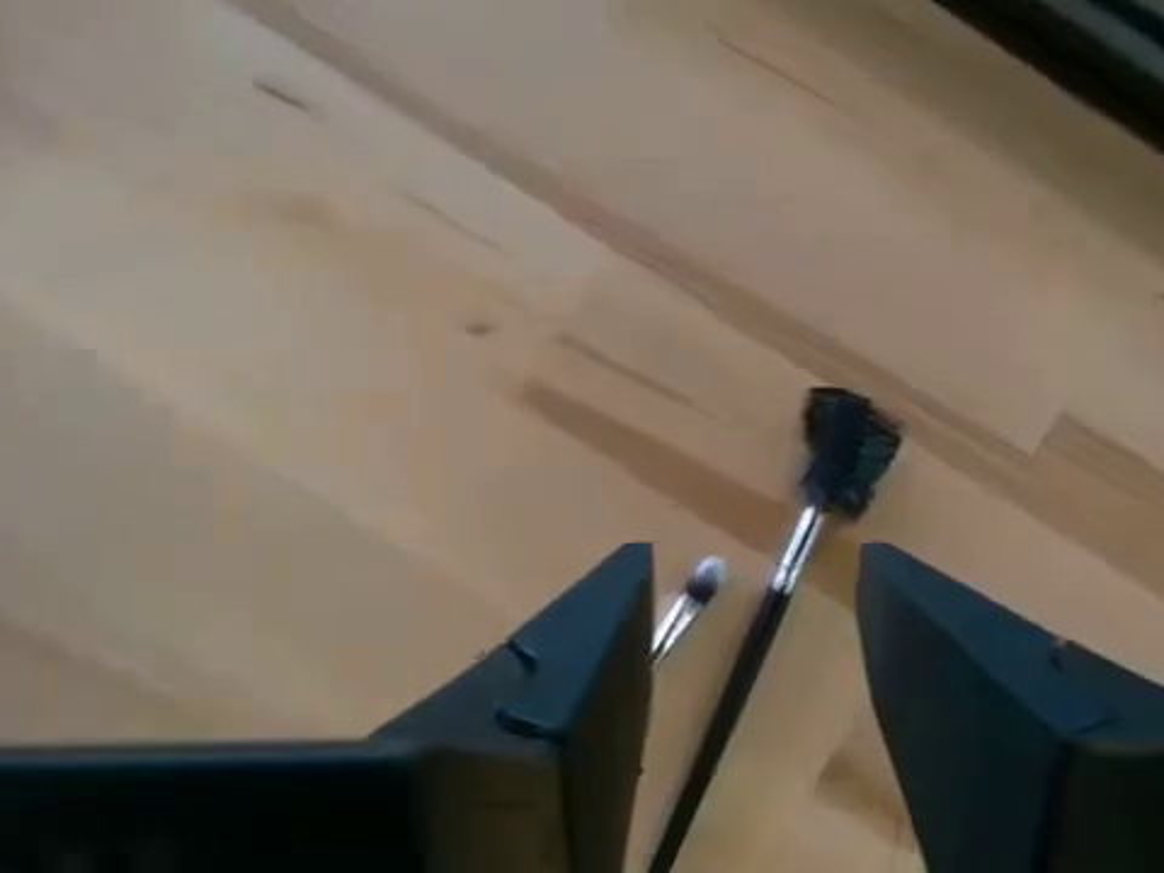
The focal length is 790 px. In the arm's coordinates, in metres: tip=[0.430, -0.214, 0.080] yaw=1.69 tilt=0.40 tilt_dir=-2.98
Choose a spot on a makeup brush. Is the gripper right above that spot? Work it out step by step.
Makeup brush: pixel (849, 432)
Spot straight below the gripper: (740, 529)
Error right in the picture ~ 0.026 m
Error up in the picture ~ 0.023 m
Picture right, in the arm's axes = (cos(yaw), sin(yaw)) = (cos(1.69), sin(1.69)) = (-0.119, 0.993)
Picture up, in the arm's axes = (-sin(yaw), cos(yaw)) = (-0.993, -0.119)
Move = error right * picture right + error up * picture up = 0.026 * (-0.119, 0.993) + 0.023 * (-0.993, -0.119) = (-0.026, 0.023) m
Target = tip + move = (0.430, -0.214) + (-0.026, 0.023) = (0.404, -0.191) m
Distance to move = sqrt((-0.026)**2 + 0.023**2) = 0.035 m
Lined up (within 0.02 m)? 0.035 >= 0.02, so no
